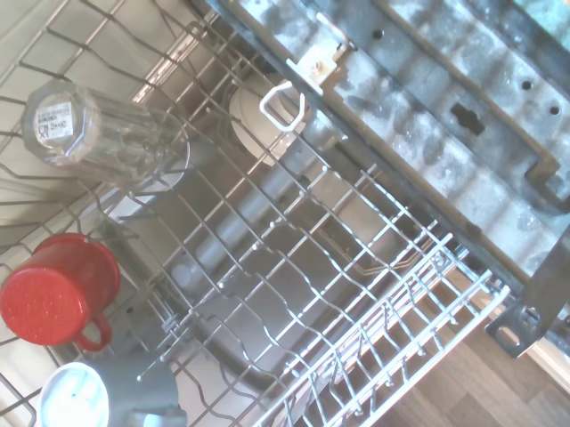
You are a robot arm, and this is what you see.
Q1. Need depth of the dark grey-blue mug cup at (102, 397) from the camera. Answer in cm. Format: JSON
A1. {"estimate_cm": 42.1}

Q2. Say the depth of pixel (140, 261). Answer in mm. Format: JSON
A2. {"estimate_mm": 559}

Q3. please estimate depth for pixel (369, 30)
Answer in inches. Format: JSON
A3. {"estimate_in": 11.6}

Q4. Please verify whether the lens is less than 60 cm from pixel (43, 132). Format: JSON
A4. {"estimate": true}

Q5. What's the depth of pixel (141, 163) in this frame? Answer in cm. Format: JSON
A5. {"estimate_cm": 50.1}

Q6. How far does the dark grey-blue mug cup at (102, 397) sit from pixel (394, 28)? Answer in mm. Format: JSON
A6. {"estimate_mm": 343}

